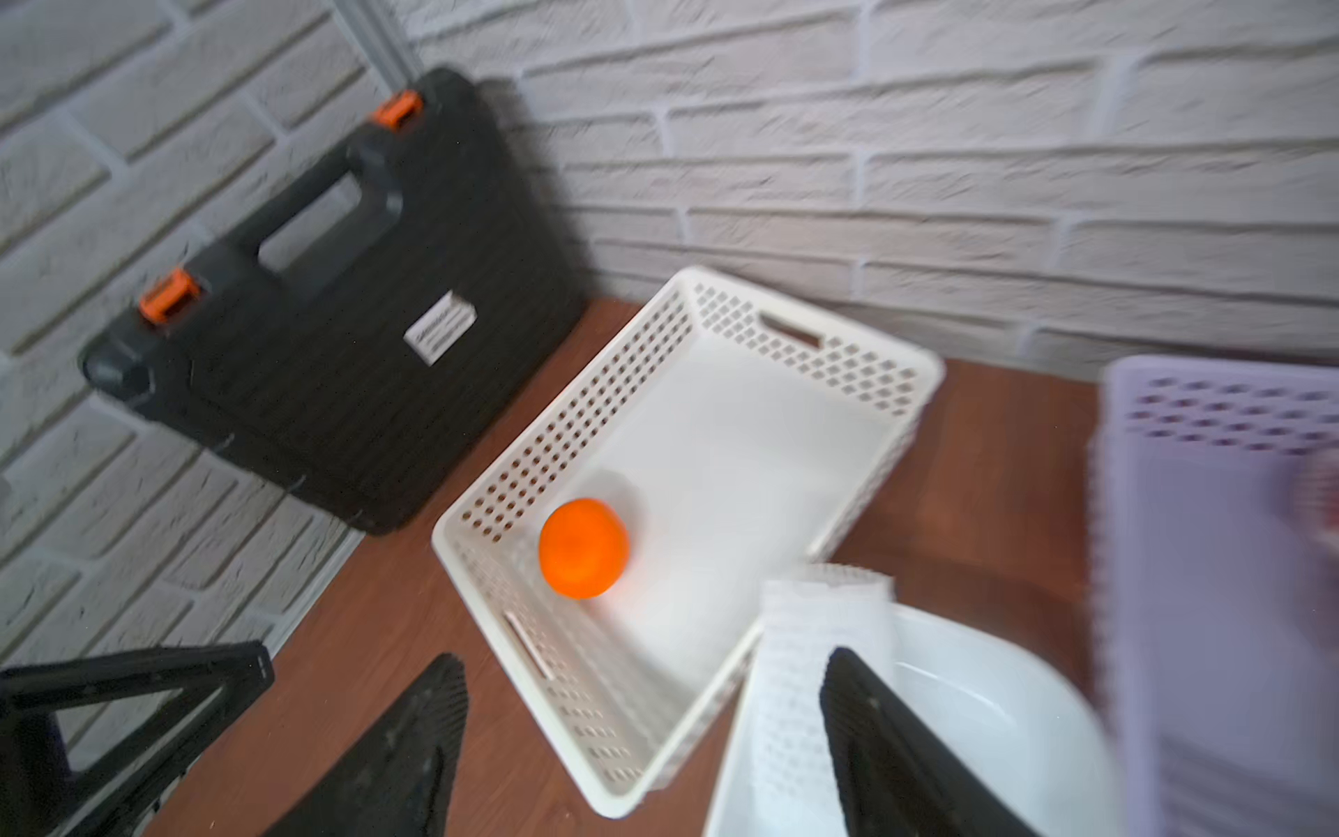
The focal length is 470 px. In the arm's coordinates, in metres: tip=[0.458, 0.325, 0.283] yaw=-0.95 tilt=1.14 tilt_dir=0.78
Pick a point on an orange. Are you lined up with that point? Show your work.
Orange: at (583, 536)
Where the gripper would land, going straight down: (778, 754)
Offset right in the image ≈ -0.131 m
Offset up in the image ≈ 0.135 m
Image right, in the arm's axes = (cos(yaw), sin(yaw)) = (cos(-0.95), sin(-0.95)) = (0.582, -0.813)
Image up, in the arm's axes = (-sin(yaw), cos(yaw)) = (0.813, 0.582)
Move = offset right × image right + offset up × image up = -0.131 × (0.582, -0.813) + 0.135 × (0.813, 0.582) = (0.034, 0.185) m
New position = tip + move = (0.458, 0.325) + (0.034, 0.185) = (0.492, 0.510) m
Length of the move = √(0.034² + 0.185²) = 0.188 m
Lined up (within 0.02 m)? 0.188 ≥ 0.02, so no
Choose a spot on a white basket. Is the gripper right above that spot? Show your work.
White basket: at (736, 420)
Where the gripper would land, going straight down: (778, 754)
Offset right in the image ≈ -0.006 m
Offset up in the image ≈ 0.248 m
Image right, in the arm's axes = (cos(yaw), sin(yaw)) = (cos(-0.95), sin(-0.95)) = (0.582, -0.813)
Image up, in the arm's axes = (-sin(yaw), cos(yaw)) = (0.813, 0.582)
Move = offset right × image right + offset up × image up = -0.006 × (0.582, -0.813) + 0.248 × (0.813, 0.582) = (0.198, 0.149) m
New position = tip + move = (0.458, 0.325) + (0.198, 0.149) = (0.656, 0.474) m
Length of the move = √(0.198² + 0.149²) = 0.248 m
Lined up (within 0.02 m)? 0.248 ≥ 0.02, so no
